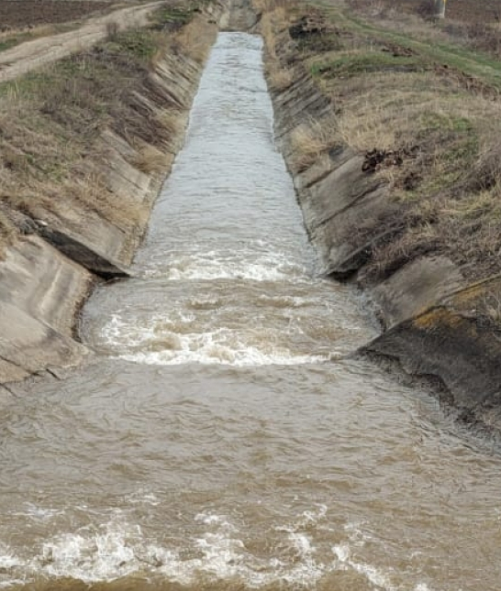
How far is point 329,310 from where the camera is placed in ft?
45.1

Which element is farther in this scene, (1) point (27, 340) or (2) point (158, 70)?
(2) point (158, 70)

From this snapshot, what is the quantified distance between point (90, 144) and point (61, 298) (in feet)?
27.1

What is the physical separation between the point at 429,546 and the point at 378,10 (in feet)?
197

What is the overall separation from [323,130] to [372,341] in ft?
43.9

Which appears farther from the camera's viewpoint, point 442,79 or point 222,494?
point 442,79

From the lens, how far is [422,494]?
8502mm

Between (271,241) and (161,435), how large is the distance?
8668 millimetres

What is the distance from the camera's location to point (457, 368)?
1077 cm

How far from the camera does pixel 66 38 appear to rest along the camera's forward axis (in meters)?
40.0

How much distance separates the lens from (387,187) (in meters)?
17.2

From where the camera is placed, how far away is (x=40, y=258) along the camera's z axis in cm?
1402

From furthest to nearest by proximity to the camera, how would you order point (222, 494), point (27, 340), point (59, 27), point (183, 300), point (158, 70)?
point (59, 27)
point (158, 70)
point (183, 300)
point (27, 340)
point (222, 494)

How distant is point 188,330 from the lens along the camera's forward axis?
41.1 ft

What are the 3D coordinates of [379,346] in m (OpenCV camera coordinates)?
(1.77, 0.70, 11.91)

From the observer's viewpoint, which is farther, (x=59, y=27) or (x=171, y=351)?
(x=59, y=27)

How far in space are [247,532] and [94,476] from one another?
1.79 m

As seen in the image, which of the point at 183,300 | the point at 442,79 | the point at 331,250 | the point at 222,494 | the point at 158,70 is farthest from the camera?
the point at 158,70

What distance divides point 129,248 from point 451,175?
6.36m

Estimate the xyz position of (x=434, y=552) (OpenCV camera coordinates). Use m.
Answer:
(1.58, 2.20, 7.53)

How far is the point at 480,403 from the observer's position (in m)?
10.1

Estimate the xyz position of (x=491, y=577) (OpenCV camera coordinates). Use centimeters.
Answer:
(197, 231, 721)

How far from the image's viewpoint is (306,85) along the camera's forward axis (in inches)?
1261
